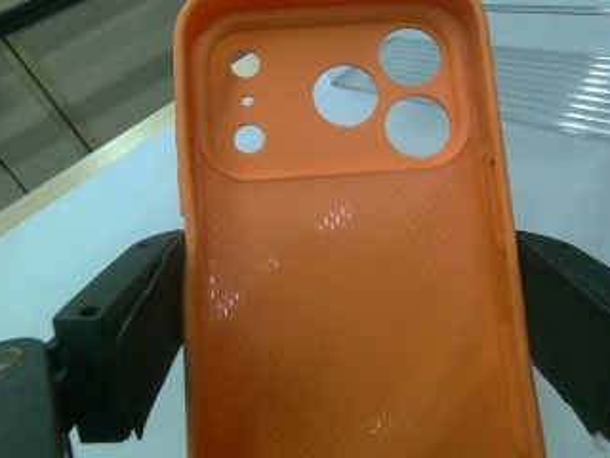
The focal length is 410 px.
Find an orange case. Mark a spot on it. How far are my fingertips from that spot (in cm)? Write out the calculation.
Where the fingertips would meet: at (345, 252), depth ~ 11.2 cm
Orange case: at (355, 346), depth ~ 8.5 cm
Ahead = object depth - fingertip depth = 8.5 - 11.2 = -2.7 cm
Right of the fingertips ~ 0.0 cm
Down from the fingertips ~ 1.8 cm
Straight-line distance = sqrt(ahead**2 + right**2 + down**2) = sqrt((-2.7)**2 + 0.0**2 + 1.8**2) = 3.2 cm
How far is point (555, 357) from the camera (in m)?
0.073
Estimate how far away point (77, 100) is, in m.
1.310
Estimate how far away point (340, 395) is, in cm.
8.4
